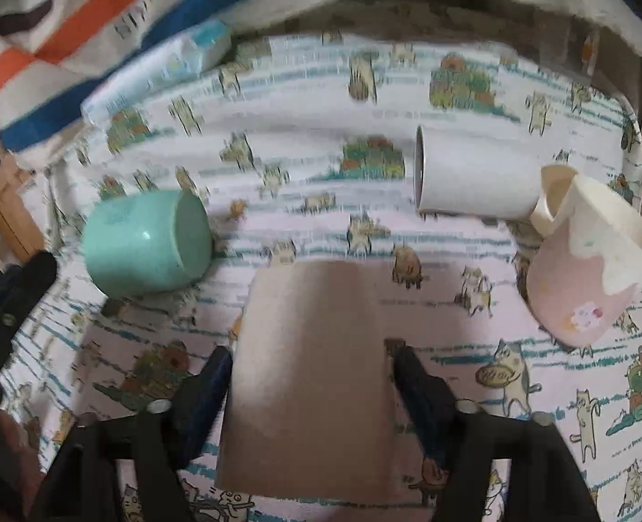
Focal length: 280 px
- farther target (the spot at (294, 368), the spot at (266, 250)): spot at (266, 250)
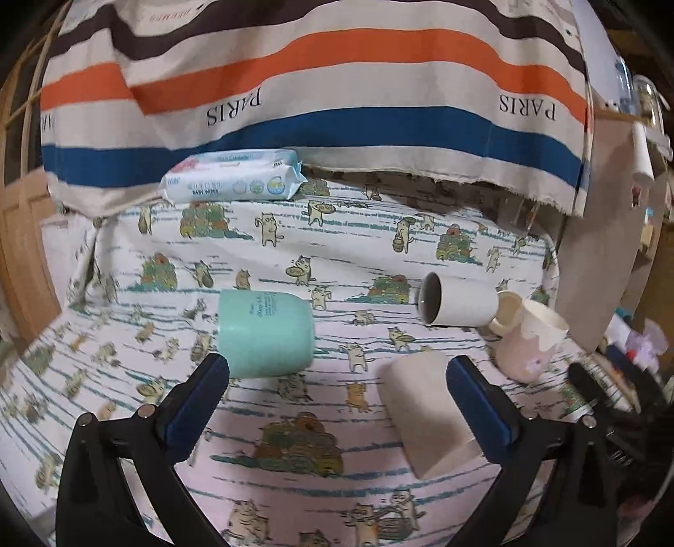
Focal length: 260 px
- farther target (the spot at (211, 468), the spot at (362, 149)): spot at (362, 149)
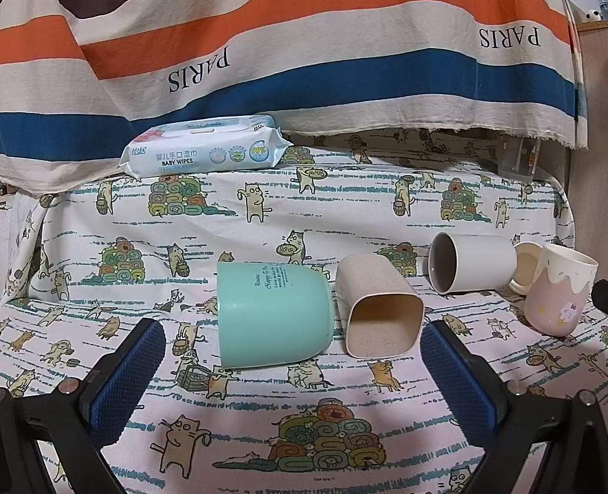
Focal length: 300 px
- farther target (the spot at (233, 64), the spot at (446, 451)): spot at (233, 64)
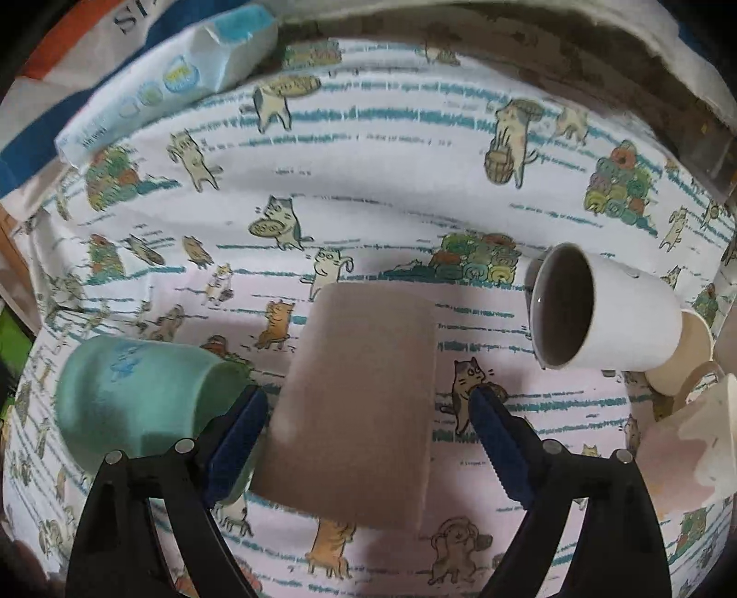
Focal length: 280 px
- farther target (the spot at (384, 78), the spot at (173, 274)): spot at (173, 274)
